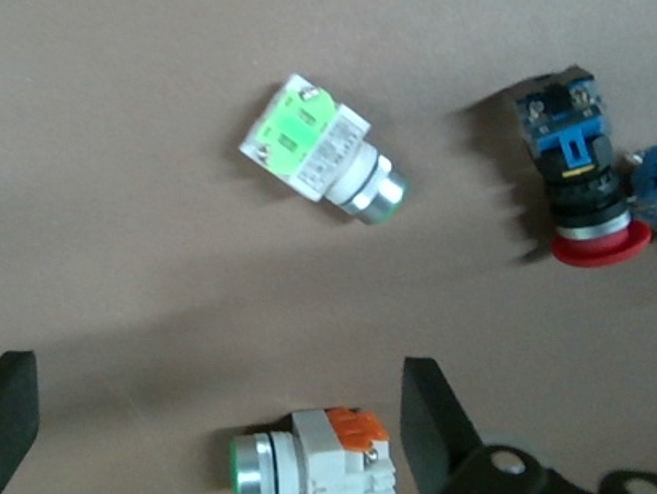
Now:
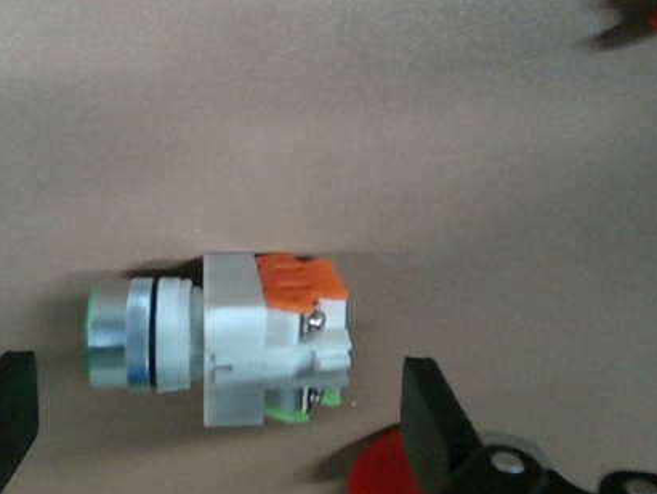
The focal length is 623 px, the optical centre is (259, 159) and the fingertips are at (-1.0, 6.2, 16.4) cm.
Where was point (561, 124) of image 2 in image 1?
[506, 311]
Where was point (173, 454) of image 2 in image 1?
out of view
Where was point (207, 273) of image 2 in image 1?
[299, 426]
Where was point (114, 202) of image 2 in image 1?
[236, 384]
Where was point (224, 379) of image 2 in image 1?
out of view
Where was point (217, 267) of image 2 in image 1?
[303, 421]
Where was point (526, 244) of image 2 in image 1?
[495, 389]
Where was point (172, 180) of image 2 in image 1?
[270, 367]
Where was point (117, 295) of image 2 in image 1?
[250, 447]
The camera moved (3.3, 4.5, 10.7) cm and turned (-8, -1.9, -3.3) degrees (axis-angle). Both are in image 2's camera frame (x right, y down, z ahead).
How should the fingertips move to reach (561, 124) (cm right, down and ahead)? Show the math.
Same point in image 1: (506, 311)
Lens distortion: small
Corrected for the turn = (506, 311) rotated by (8, 1.9, 3.3) degrees = (517, 237)
Parallax in y = 237 - 124 = 113 px
Pixels from centre = 237 - 159 = 78 px
Depth = (focal length * move down - pixels from centre * move ahead) / parallax = (623 * 4.5 - 78 * 10.7) / 113 = (2803.5 - 834.6) / 113 = 1968.9 / 113 = 17.4 cm
Right of the camera = (x - centre x) * depth / focal length = (561 - 259) * 17.4 / 623 = 8.4 cm
Down from the camera = (y - centre y) * depth / focal length = (124 - 159) * 17.4 / 623 = -1.0 cm
From the fingertips = (right, down, depth) - fingertips = (8.4, -1.0, 17.4) - (-1.0, 6.2, 16.4) = (9.4, -7.2, 1.0) cm
Would closing now pinch that exact spot? no
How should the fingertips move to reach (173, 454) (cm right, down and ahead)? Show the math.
Same point in image 1: out of view, so can't triangulate
Estimated depth ~ 18.2 cm
Right of the camera = (x - centre x) * depth / focal length = (173 - 259) * 18.2 / 623 = -2.5 cm
Down from the camera = (y - centre y) * depth / focal length = (454 - 159) * 18.2 / 623 = 8.6 cm
From the fingertips = (right, down, depth) - fingertips = (-2.5, 8.6, 18.2) - (-1.0, 6.2, 16.4) = (-1.5, 2.4, 1.8) cm
Would closing now pinch that exact spot? no
